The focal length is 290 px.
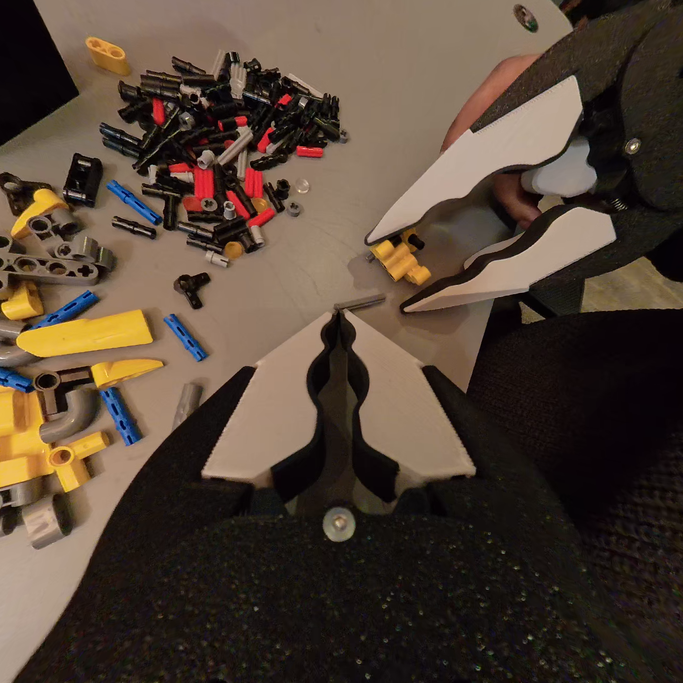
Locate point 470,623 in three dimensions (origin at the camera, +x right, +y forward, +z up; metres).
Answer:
(0.018, 0.041, -0.040)

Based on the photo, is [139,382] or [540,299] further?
[540,299]

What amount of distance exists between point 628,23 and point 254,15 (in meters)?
0.198

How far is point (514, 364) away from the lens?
20.1 centimetres

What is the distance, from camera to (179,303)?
0.431 feet

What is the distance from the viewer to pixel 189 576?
1.78 inches

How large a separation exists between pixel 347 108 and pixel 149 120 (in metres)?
0.120

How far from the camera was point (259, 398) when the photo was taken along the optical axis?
83 mm

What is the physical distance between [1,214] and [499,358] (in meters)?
0.275

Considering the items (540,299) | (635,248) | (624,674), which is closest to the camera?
(624,674)

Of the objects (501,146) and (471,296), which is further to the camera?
(471,296)

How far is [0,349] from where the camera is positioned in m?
0.101

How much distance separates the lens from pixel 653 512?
0.368ft

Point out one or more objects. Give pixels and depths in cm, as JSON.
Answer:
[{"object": "thin grey axle", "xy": [360, 302], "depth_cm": 16.1}, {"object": "grey table", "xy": [369, 74], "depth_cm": 20.6}]

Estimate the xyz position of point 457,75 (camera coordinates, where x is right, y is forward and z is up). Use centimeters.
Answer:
(9.7, 24.1, 22.3)

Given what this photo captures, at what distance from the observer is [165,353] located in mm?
125

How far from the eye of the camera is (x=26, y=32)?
4.23 inches

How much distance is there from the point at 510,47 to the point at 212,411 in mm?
417
